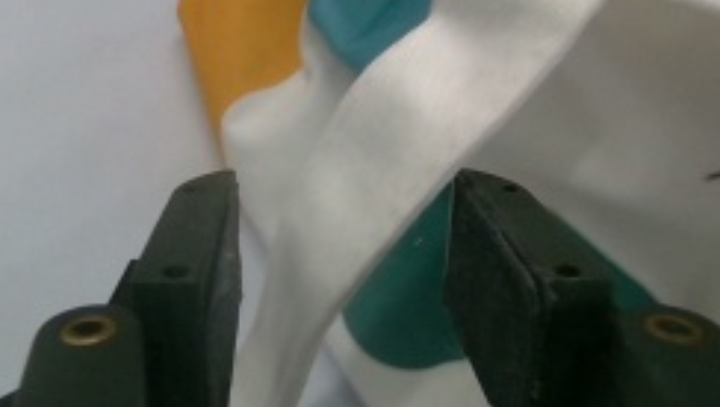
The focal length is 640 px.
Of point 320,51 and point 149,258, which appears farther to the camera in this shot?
point 320,51

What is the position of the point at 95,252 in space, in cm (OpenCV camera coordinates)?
(-9.2, 1.7, 21.5)

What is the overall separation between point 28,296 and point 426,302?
129 millimetres

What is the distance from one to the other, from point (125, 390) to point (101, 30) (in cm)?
24.1

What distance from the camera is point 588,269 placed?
0.078 meters

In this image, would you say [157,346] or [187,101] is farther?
[187,101]

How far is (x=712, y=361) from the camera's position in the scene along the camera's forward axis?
0.069 meters

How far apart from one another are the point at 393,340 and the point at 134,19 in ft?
0.585

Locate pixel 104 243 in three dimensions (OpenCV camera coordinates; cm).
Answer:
(-9.0, 1.4, 21.7)

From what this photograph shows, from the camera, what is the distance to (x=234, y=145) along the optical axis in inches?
8.60

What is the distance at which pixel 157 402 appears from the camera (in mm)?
74

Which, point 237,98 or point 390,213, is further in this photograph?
point 237,98

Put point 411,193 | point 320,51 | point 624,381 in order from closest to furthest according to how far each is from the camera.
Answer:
point 624,381 < point 411,193 < point 320,51

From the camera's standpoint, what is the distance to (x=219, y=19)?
0.231m

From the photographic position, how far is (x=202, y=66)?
236 millimetres

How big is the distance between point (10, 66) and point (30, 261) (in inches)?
3.47

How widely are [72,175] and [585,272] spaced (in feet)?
0.657

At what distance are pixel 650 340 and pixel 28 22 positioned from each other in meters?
0.268

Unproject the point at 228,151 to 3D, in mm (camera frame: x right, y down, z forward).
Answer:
(-46, -18, 221)

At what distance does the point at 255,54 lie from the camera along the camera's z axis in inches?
8.81

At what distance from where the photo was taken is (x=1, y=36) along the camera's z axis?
0.815ft

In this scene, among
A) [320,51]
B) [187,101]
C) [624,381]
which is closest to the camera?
[624,381]

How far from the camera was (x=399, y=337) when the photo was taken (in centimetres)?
20.2
